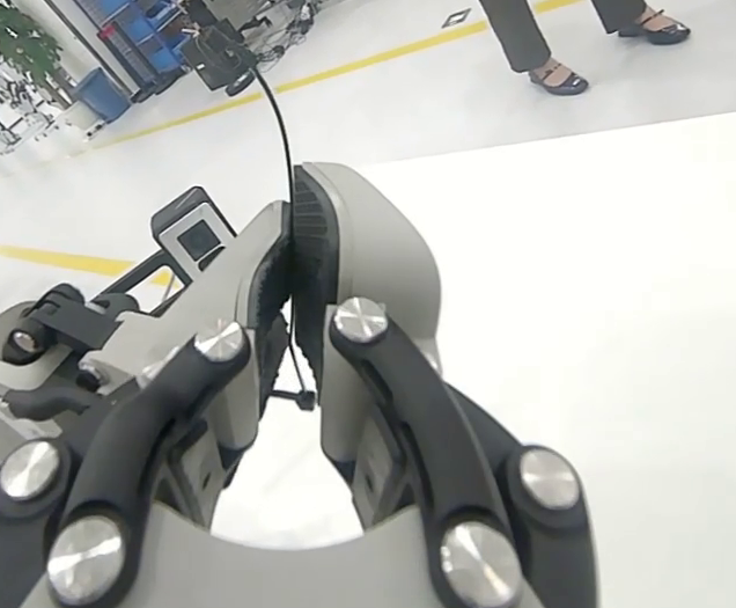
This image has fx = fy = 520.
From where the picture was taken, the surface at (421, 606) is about 6.8 cm away.
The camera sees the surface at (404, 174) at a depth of 54.2 cm.
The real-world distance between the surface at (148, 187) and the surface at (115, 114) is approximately 218.9 cm.
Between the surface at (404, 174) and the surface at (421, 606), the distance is 50.6 cm.
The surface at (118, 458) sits 7.3 cm from the camera.
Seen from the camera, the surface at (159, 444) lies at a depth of 7.7 cm.
